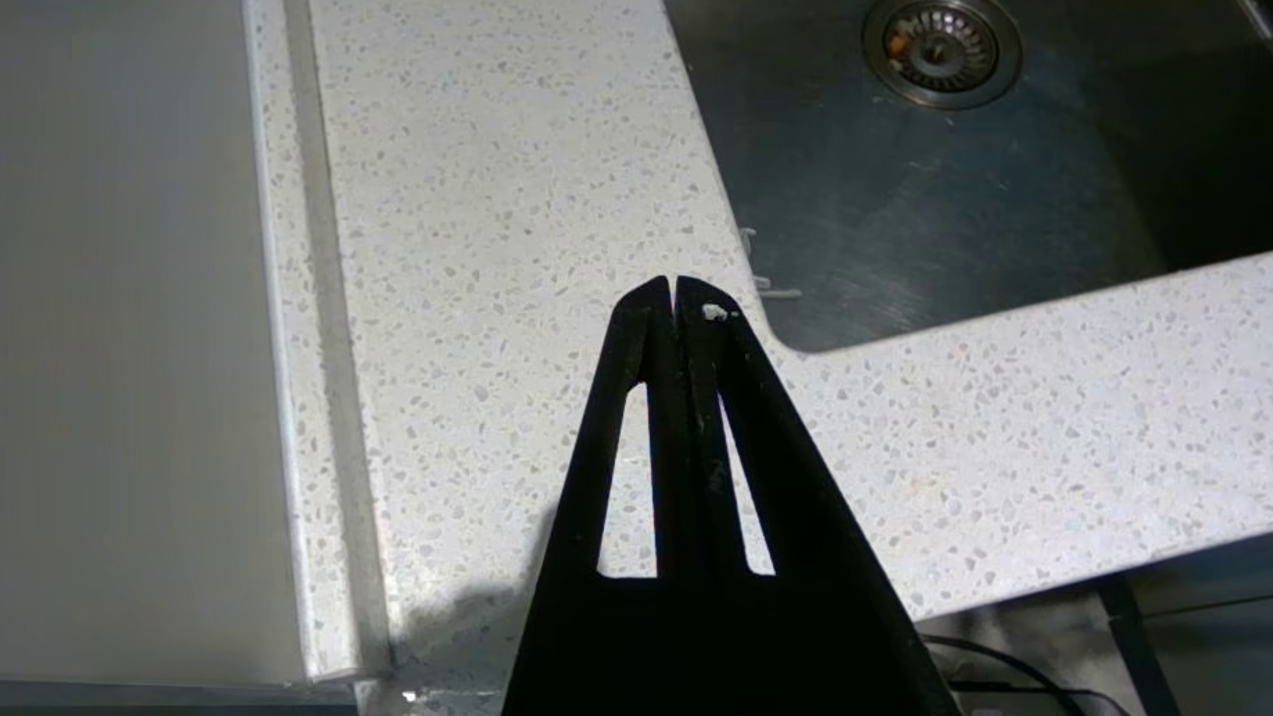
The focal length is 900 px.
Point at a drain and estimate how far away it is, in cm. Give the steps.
Pixel: (937, 38)
Edge pixels: (863, 45), (1020, 45)
Size in pixels = 1020 - 863 = 157 px
Real size ≈ 11.4 cm
Depth = focal length · real size / size in pixels = 900 · 11.4 / 157 = 65.4 cm
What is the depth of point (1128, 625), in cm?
104.1
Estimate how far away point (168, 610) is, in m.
0.190
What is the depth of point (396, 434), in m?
0.318
